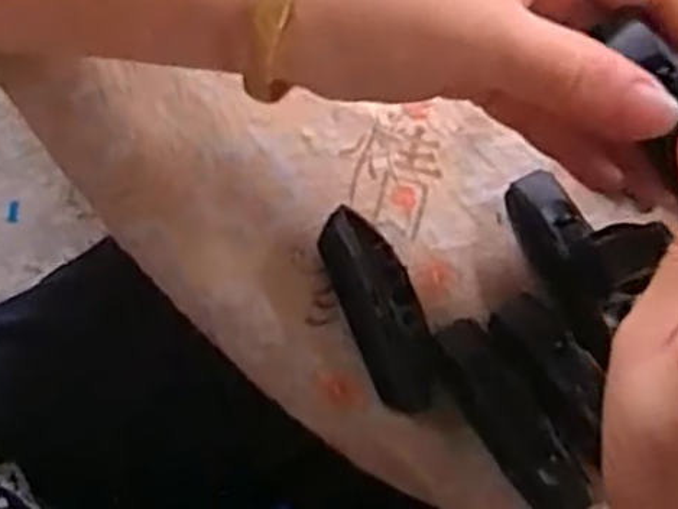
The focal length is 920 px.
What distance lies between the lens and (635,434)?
22.7 cm

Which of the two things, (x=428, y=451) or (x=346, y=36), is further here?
(x=428, y=451)

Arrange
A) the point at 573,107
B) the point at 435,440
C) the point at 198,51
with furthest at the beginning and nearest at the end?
the point at 435,440 → the point at 198,51 → the point at 573,107

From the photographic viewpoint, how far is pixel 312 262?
32.4cm

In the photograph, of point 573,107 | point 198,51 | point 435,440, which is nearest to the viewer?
point 573,107

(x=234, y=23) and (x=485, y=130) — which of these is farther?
(x=485, y=130)

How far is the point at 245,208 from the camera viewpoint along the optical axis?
32.7 centimetres

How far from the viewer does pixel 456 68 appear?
0.790ft

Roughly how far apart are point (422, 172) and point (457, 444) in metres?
0.097

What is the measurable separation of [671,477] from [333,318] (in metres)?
0.132

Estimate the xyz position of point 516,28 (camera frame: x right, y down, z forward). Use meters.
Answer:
(0.044, -0.056, 0.230)

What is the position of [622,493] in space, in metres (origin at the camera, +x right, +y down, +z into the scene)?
(0.072, 0.061, 0.237)

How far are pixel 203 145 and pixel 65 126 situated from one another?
5.1 centimetres

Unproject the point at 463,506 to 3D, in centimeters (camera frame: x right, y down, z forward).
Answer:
(4.3, 8.7, 31.8)

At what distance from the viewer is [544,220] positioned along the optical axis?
0.313 metres

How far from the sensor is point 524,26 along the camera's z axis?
0.231 m

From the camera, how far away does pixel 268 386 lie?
0.325m

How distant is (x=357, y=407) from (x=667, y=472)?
0.120 metres

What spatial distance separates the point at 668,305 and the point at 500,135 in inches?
4.68

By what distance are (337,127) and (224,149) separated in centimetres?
4.2

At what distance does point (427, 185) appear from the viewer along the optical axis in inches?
13.11

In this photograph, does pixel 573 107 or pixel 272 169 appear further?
pixel 272 169

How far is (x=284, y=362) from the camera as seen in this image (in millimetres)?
322
